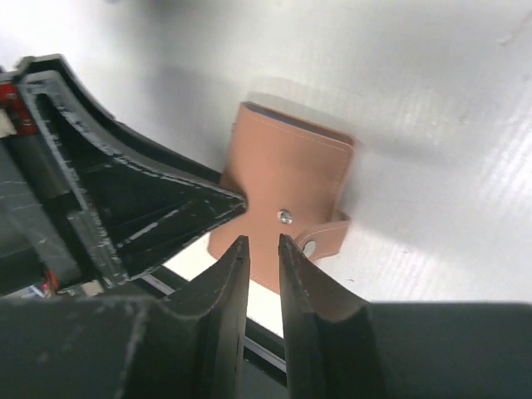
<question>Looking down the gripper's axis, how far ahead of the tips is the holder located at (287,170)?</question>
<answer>4.5 cm</answer>
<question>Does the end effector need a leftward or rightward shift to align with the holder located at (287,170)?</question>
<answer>right</answer>
